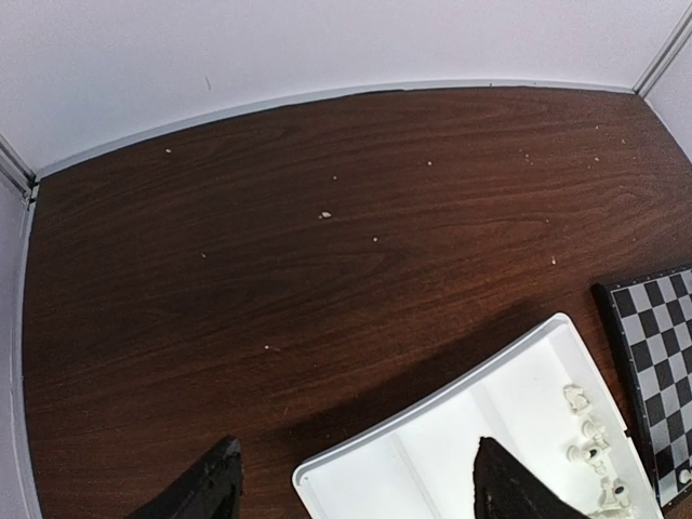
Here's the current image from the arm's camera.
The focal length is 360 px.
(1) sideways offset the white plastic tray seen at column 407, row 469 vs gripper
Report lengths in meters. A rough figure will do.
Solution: 0.04 meters right.
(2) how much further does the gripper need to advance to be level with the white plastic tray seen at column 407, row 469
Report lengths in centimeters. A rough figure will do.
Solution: About 11 centimeters.
